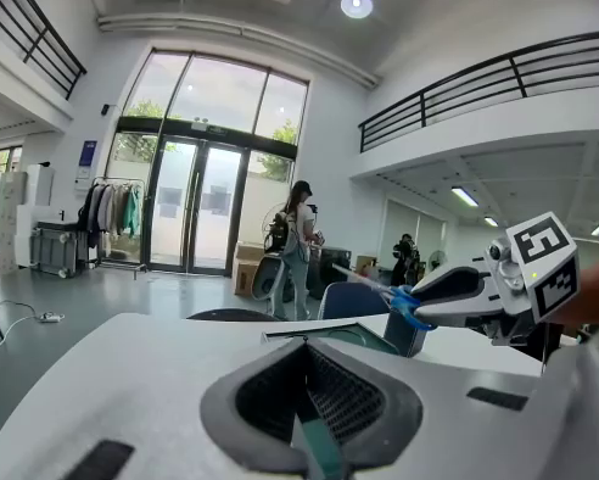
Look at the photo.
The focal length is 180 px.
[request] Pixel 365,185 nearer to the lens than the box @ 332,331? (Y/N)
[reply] N.
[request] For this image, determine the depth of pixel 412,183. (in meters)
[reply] 4.06 m.
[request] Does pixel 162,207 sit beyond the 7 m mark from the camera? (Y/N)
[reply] N.
